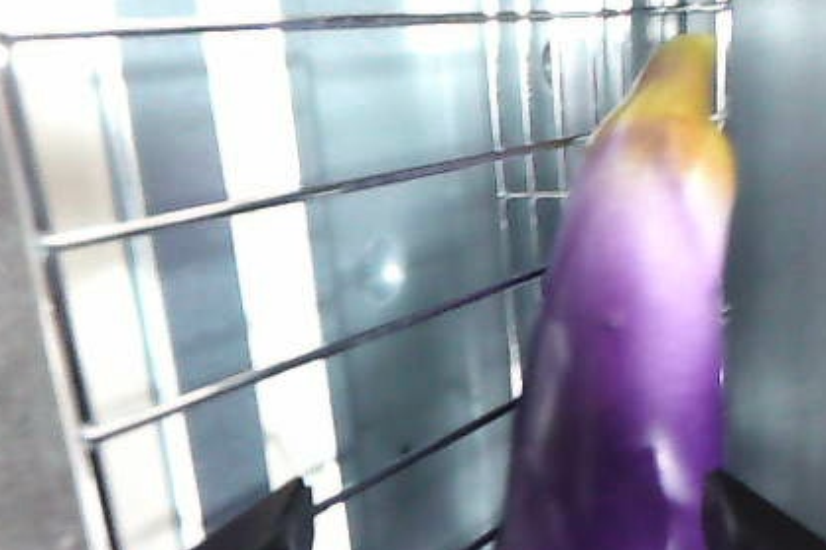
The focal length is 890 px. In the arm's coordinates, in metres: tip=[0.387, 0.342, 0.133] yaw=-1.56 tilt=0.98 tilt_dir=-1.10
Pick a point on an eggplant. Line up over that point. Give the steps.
Eggplant: at (619, 470)
Going straight down, the gripper lands at: (170, 441)
Error right in the picture ~ 0.012 m
Error up in the picture ~ 0.004 m
Picture right, in the arm's axes = (cos(yaw), sin(yaw)) = (cos(-1.56), sin(-1.56)) = (0.011, -1.000)
Picture up, in the arm's axes = (-sin(yaw), cos(yaw)) = (1.000, 0.011)
Move = error right * picture right + error up * picture up = 0.012 * (0.011, -1.000) + 0.004 * (1.000, 0.011) = (0.004, -0.012) m
Goal = tip + move = (0.387, 0.342) + (0.004, -0.012) = (0.391, 0.330) m
Distance to move = sqrt(0.004**2 + (-0.012)**2) = 0.013 m
Lined up already (within 0.02 m)? 0.013 < 0.02, so yes
